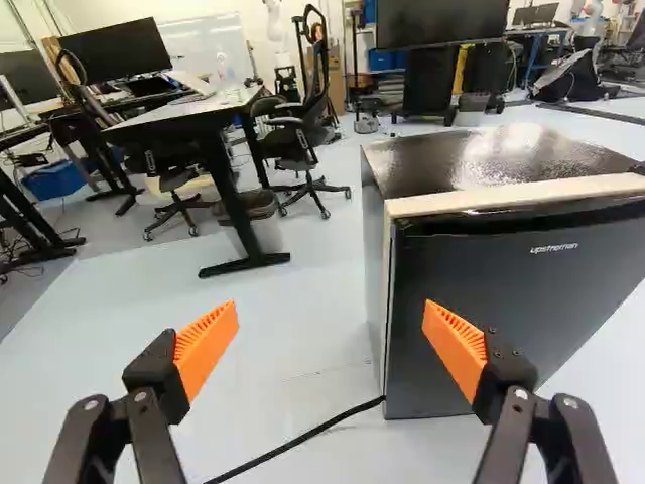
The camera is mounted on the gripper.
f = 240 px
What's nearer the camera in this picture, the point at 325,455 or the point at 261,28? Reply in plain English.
Of the point at 261,28 and the point at 325,455, the one nearer the lens is the point at 325,455.
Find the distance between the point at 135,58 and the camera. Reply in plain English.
The point at 135,58 appears at a camera distance of 1.37 meters.
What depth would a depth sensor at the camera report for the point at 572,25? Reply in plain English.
The distance from the camera to the point at 572,25 is 4.22 meters.
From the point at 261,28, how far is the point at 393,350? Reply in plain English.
The point at 261,28 and the point at 393,350 are 4.81 meters apart.
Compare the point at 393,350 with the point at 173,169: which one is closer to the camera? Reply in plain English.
Of the point at 393,350 and the point at 173,169, the one in front from the camera's view is the point at 393,350.
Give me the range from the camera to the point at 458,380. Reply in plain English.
In camera coordinates, the point at 458,380 has a depth of 0.14 meters.
